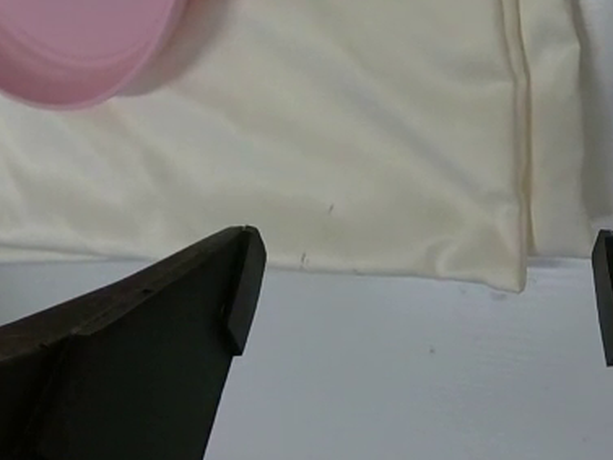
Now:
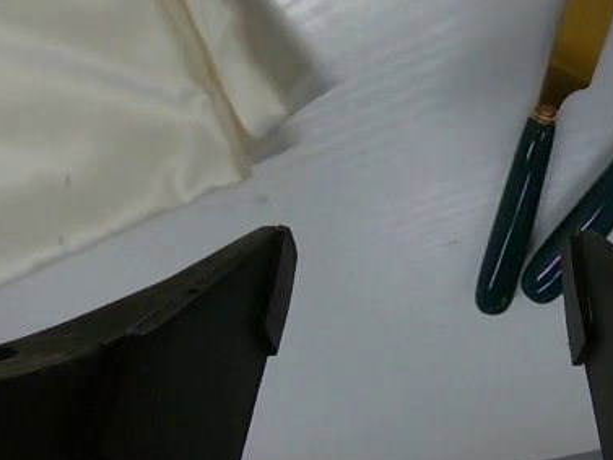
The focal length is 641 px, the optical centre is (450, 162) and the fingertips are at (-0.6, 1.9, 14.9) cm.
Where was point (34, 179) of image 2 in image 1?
[299, 195]
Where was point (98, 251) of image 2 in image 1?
[332, 279]
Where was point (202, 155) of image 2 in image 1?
[482, 250]
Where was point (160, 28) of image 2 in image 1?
[502, 136]
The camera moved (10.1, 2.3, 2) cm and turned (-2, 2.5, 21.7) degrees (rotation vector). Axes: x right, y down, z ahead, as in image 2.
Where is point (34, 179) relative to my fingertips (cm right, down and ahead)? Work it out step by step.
Same point in image 1: (299, 195)
Lens distortion: small
Corrected for the turn = (299, 195) rotated by (2, -2.5, -21.7) degrees = (289, 233)
Shift in x = 289 − 34 = 255 px
Pixels from centre = 289 − 450 = -161 px
Depth = (focal length × move right − pixels from centre × move ahead) / shift = (641 × 10.1 − (-161) × 2) / 255 = (6474.1 − (-322)) / 255 = 6796.1 / 255 = 26.7 cm
Right of the camera ≈ -17.6 cm
Down from the camera ≈ 0.7 cm
From the fingertips = (right, down, depth) − fingertips = (-17.6, 0.7, 26.7) − (-0.6, 1.9, 14.9) = (-17.0, -1.2, 11.8) cm
Between the fingers? no
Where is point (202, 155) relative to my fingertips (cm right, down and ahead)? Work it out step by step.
Same point in image 1: (482, 250)
Lens distortion: small
Corrected for the turn = (482, 250) rotated by (2, -2.5, -21.7) degrees = (480, 215)
Shift in x = 480 − 202 = 278 px
Pixels from centre = 480 − 450 = 30 px
Depth = (focal length × move right − pixels from centre × move ahead) / shift = (641 × 10.1 − 30 × 2) / 278 = (6474.1 − 60) / 278 = 6414.1 / 278 = 23.1 cm
Right of the camera = (x − centre x) × depth / focal length = (202 − 450) × 23.1 / 641 = -8.9 cm
Down from the camera = (y − centre y) × depth / focal length = (155 − 162) × 23.1 / 641 = -0.3 cm
From the fingertips = (right, down, depth) − fingertips = (-8.9, -0.3, 23.1) − (-0.6, 1.9, 14.9) = (-8.3, -2.2, 8.2) cm
Between the fingers? no
